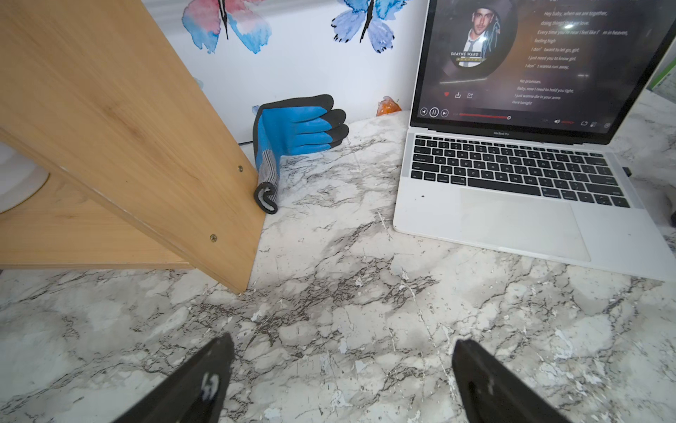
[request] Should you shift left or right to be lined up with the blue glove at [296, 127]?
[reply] Left.
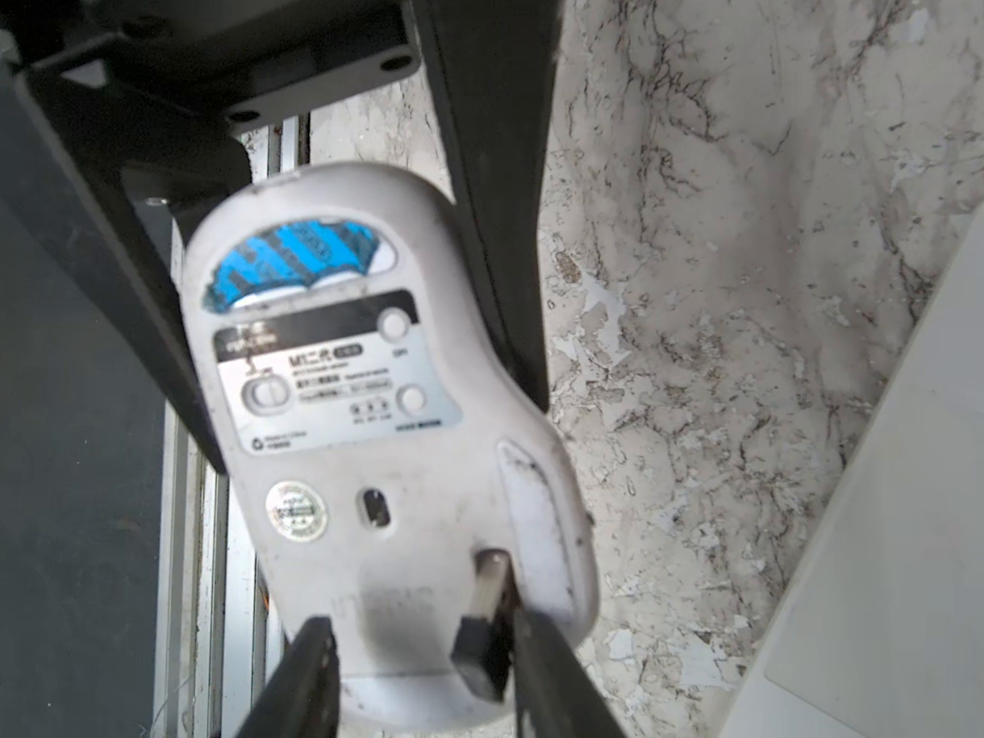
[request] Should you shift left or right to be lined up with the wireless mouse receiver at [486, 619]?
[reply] Right.
